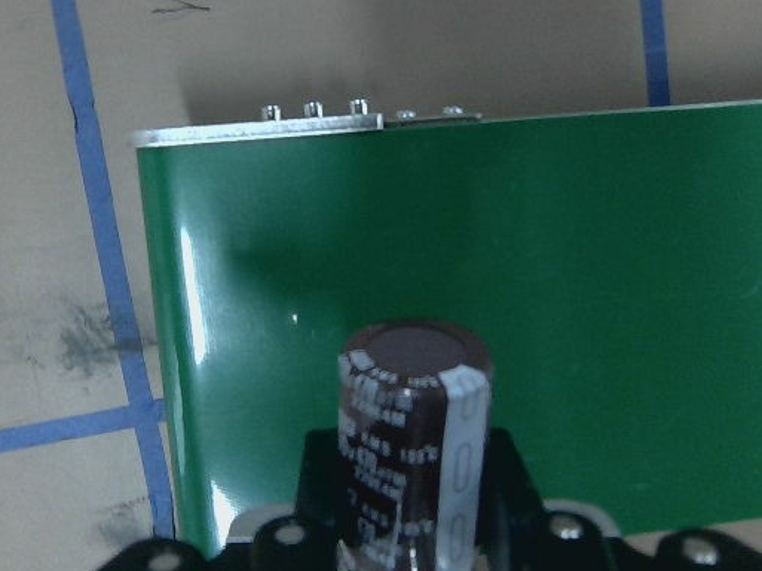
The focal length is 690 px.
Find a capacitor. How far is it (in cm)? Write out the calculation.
Pixel: (415, 375)
Endpoints: (338, 450), (484, 451)
Size in pixels = √((484 - 338)² + (451 - 450)²) = 146 px
Physical size ≈ 2.9 cm
Distance from the camera = focal length × physical size / size in pixels = 690 × 2.9 / 146 = 13.7 cm
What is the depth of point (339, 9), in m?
0.284
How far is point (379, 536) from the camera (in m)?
0.137
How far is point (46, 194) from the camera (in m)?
0.282
